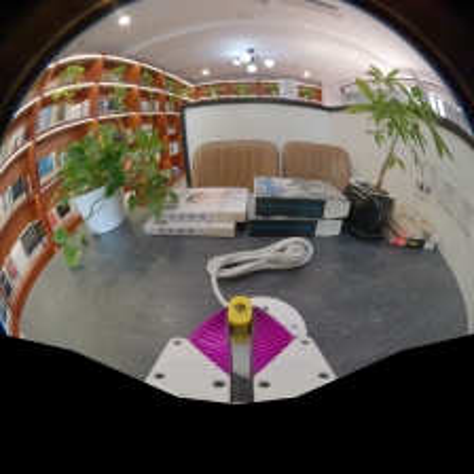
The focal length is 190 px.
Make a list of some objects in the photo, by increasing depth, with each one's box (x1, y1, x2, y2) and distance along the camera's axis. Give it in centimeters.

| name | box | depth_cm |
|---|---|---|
| black plant pot | [345, 182, 394, 239] | 31.6 |
| thick book | [254, 176, 351, 218] | 34.4 |
| thick book | [248, 195, 343, 237] | 36.6 |
| thick book | [144, 216, 235, 237] | 39.2 |
| white plant pot | [74, 186, 127, 235] | 39.5 |
| thick book | [161, 188, 248, 222] | 41.5 |
| brown leather chair | [193, 140, 279, 193] | 81.5 |
| brown leather chair | [281, 142, 351, 190] | 84.3 |
| green leafy plant | [300, 89, 315, 99] | 323.4 |
| green leafy plant | [235, 85, 250, 97] | 345.5 |

